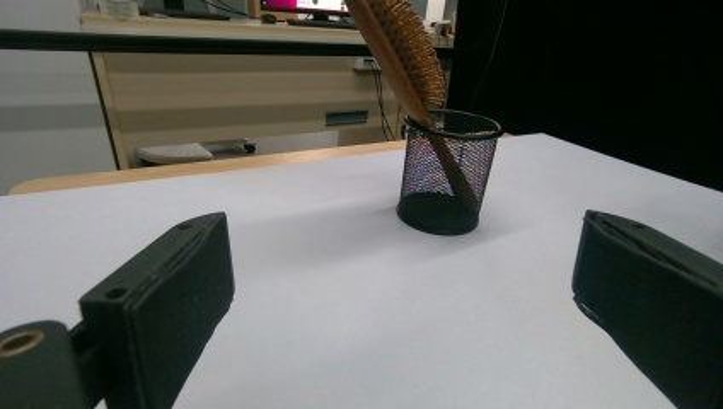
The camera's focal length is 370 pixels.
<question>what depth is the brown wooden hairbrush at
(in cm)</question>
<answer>27.0 cm</answer>
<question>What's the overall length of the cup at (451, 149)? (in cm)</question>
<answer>12.7 cm</answer>
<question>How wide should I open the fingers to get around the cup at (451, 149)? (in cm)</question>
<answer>7.5 cm</answer>
